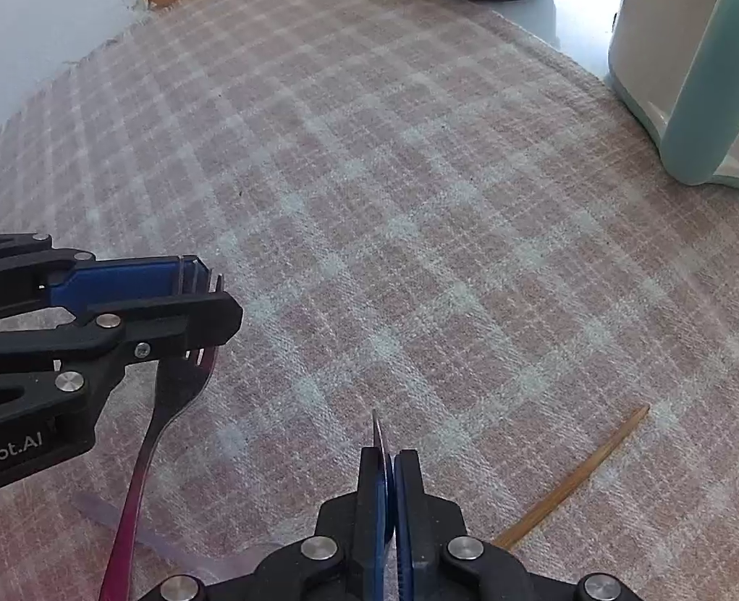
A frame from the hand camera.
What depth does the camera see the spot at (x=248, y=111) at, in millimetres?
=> 281
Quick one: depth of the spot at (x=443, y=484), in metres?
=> 0.16
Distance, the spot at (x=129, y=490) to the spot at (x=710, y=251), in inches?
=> 12
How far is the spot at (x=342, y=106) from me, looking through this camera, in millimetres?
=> 267
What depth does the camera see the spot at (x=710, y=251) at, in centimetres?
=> 19
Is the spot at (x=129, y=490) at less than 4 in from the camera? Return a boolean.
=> false
